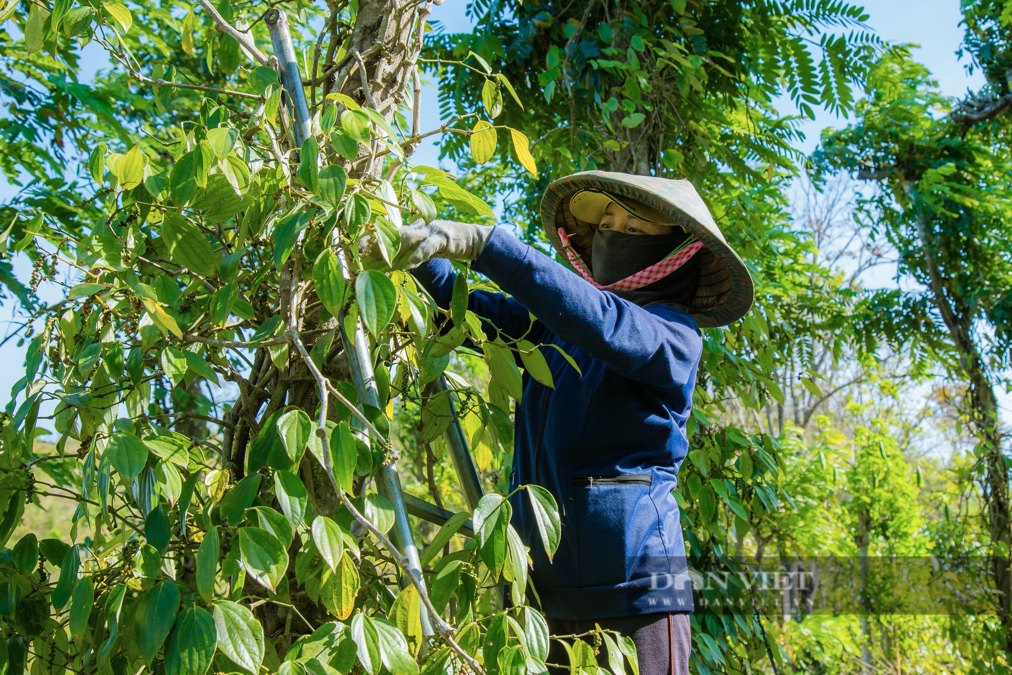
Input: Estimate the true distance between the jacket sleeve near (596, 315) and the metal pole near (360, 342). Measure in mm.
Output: 387 millimetres or so.
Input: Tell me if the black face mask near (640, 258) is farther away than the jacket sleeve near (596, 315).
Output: yes
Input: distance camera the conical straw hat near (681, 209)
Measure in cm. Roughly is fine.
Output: 212 centimetres or so.
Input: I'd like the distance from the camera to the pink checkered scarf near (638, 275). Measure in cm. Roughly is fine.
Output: It's about 220 centimetres away.
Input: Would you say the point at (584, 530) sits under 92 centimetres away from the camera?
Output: no
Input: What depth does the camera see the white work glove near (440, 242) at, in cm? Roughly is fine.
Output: Its depth is about 174 centimetres.
